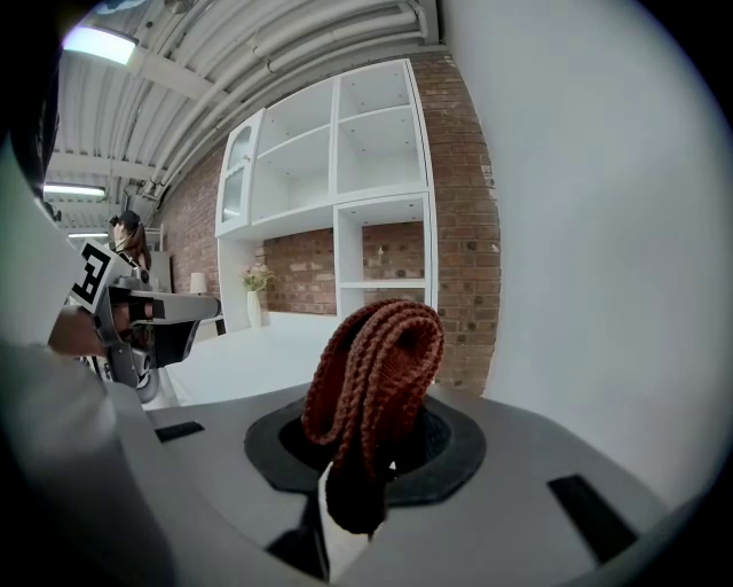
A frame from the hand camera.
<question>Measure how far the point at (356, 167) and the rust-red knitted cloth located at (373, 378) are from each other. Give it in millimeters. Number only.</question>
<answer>800</answer>
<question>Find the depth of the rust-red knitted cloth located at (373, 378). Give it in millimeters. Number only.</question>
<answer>57</answer>
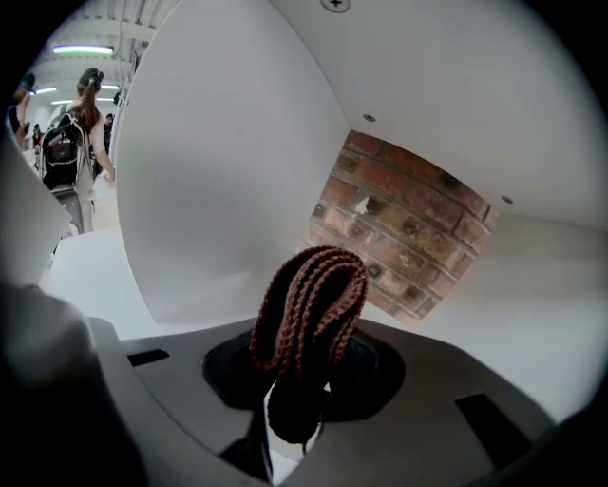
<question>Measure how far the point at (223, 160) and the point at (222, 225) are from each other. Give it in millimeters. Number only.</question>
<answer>47</answer>
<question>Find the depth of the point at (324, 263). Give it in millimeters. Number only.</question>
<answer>68</answer>
